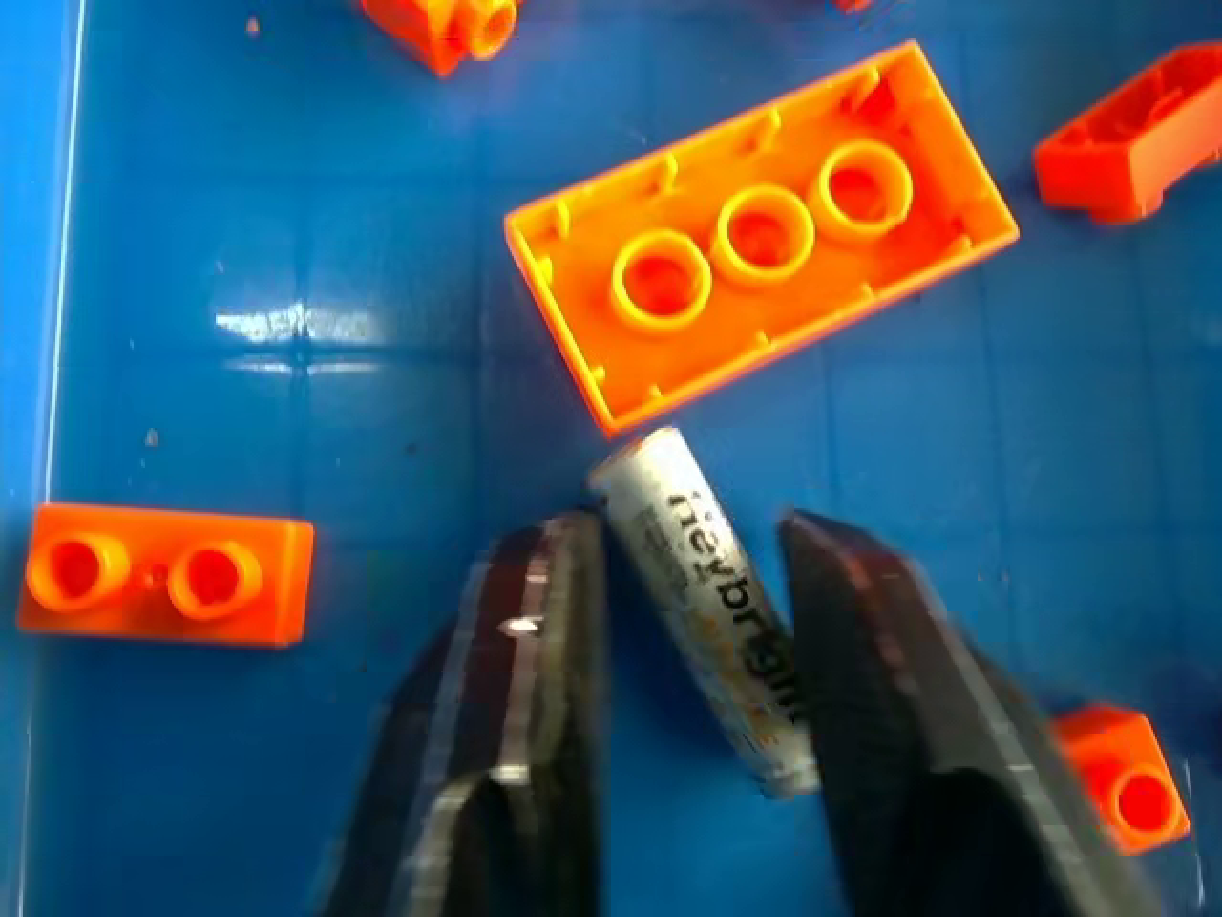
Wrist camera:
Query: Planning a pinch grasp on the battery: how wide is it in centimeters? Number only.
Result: 1.3
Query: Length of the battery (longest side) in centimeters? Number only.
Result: 4.8
